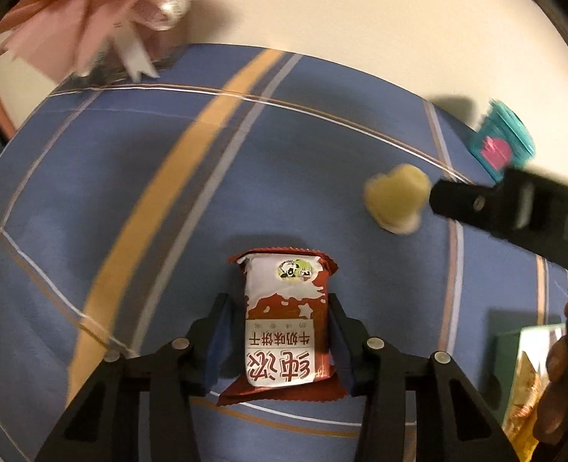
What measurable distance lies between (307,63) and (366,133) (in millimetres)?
147

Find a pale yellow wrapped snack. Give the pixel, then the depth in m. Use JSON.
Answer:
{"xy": [397, 198], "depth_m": 0.143}

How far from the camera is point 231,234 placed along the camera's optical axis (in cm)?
14.0

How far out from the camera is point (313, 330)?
94mm

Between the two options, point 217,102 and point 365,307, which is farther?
point 217,102

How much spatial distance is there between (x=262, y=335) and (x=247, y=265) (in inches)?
1.35

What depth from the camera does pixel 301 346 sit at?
90mm

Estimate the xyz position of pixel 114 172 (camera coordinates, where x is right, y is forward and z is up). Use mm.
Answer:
(-135, 149, 48)

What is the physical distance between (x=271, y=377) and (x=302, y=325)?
0.026m

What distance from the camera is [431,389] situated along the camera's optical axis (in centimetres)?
5.1

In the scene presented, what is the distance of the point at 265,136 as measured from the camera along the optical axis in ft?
0.585

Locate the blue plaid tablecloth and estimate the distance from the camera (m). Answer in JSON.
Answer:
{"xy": [123, 206], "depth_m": 0.138}

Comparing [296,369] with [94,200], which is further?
[94,200]

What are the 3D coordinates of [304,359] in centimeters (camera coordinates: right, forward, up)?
(0.9, 8.8, -5.4)

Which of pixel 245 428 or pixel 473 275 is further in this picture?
pixel 473 275

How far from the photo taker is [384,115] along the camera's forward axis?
0.217 meters

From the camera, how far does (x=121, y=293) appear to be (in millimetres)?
114

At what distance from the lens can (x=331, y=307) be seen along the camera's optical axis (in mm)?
101

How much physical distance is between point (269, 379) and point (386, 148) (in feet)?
0.659
